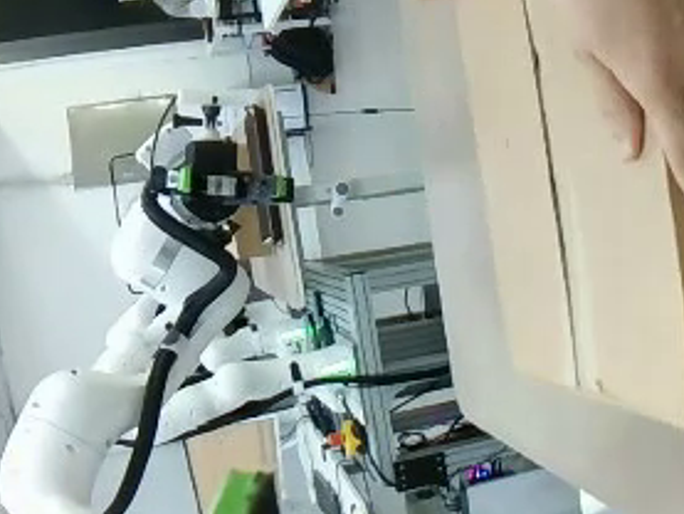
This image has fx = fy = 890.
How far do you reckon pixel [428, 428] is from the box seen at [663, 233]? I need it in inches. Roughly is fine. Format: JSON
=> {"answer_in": 81}
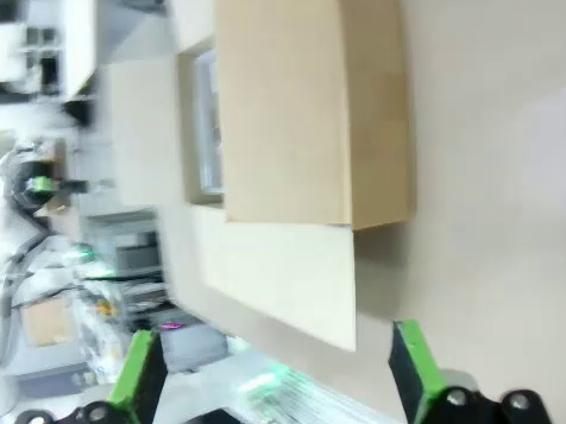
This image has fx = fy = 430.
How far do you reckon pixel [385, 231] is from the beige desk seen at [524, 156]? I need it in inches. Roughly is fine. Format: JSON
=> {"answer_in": 7}
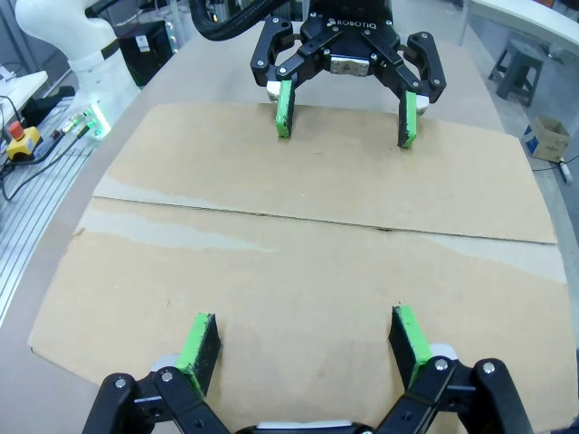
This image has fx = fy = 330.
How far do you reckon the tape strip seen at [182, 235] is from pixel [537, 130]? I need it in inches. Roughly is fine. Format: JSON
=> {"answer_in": 83}
